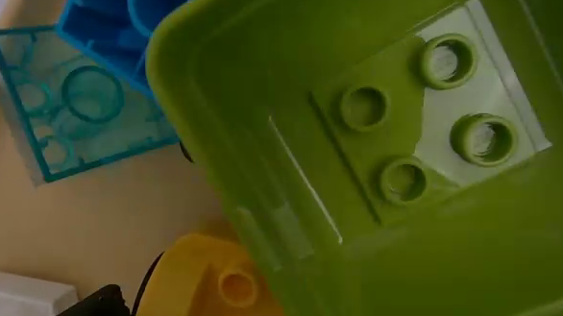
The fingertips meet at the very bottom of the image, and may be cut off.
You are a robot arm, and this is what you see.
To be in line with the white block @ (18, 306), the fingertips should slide 3.0 inches to the left.
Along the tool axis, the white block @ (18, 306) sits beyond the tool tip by 0.4 inches.
